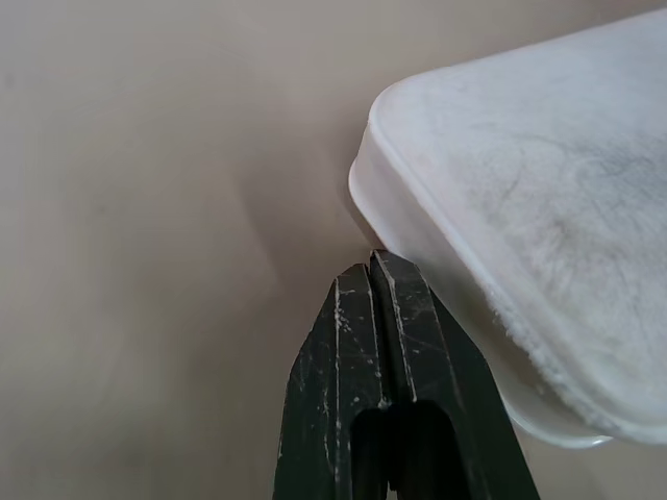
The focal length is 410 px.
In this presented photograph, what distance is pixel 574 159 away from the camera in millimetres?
97

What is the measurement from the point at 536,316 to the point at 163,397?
74mm

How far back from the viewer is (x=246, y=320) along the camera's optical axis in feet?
0.31

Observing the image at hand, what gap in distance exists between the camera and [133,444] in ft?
0.26

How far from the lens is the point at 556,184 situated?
9.1 centimetres

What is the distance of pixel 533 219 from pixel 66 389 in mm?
102

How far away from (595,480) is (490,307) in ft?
0.14

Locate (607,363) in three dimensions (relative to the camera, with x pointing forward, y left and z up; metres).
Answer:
(0.069, -0.046, -0.019)

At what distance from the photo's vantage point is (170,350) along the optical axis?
3.49 inches

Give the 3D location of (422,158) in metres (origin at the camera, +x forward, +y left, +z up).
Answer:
(0.090, -0.019, 0.020)

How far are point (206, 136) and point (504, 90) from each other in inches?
3.28

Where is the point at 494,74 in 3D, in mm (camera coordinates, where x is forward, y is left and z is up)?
(113, -44, 49)

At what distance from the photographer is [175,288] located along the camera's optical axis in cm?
9.6

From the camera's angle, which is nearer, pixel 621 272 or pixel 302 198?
pixel 621 272

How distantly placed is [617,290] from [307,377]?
0.202 ft

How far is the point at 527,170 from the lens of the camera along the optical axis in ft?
0.30

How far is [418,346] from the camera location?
2.45 inches

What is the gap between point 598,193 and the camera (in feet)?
0.30

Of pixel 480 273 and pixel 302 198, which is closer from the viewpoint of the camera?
pixel 480 273

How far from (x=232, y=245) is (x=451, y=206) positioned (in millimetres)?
54
